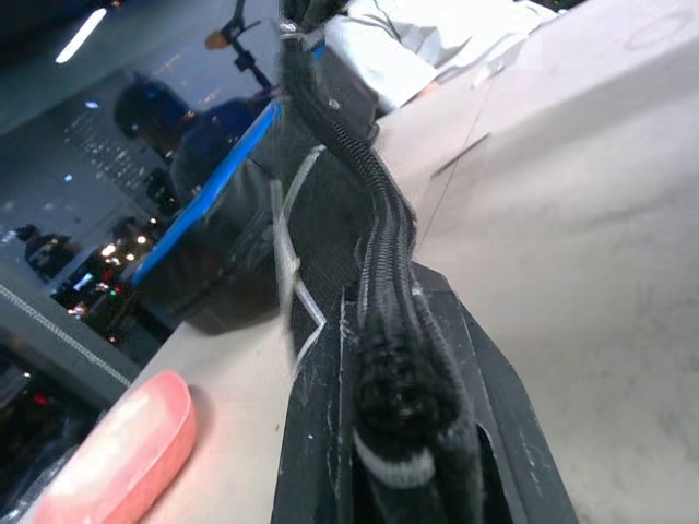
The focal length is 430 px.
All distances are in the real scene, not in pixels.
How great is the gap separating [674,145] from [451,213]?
146 millimetres

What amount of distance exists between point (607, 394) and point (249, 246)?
28.5 centimetres

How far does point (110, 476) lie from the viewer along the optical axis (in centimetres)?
35.1

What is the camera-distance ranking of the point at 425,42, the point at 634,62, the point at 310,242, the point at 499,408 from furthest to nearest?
the point at 425,42 → the point at 634,62 → the point at 310,242 → the point at 499,408

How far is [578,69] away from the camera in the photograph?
15.31 inches

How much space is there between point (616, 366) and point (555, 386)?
0.077ft

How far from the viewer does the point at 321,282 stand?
0.387ft

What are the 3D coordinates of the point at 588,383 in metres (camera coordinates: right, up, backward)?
(0.090, -0.045, -0.165)

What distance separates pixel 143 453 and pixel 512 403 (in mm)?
376

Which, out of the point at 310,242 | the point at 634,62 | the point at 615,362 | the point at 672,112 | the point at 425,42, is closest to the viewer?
the point at 310,242

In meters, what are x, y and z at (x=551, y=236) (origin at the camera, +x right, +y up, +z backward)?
(0.112, 0.016, -0.242)

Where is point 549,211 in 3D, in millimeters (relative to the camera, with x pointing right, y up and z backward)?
(119, 33, -259)

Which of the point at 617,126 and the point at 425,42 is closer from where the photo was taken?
the point at 617,126

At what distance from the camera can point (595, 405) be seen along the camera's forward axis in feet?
0.513

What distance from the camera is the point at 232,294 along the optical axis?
0.398 meters

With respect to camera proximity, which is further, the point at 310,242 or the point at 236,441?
the point at 236,441

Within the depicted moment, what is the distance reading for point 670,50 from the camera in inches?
12.19

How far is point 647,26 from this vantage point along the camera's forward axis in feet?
1.192

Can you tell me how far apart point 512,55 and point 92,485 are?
68.0 centimetres

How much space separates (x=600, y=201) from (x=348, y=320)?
0.725 ft

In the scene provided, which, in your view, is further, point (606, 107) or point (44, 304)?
point (44, 304)

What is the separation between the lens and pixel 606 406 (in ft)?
0.504

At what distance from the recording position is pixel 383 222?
0.272ft
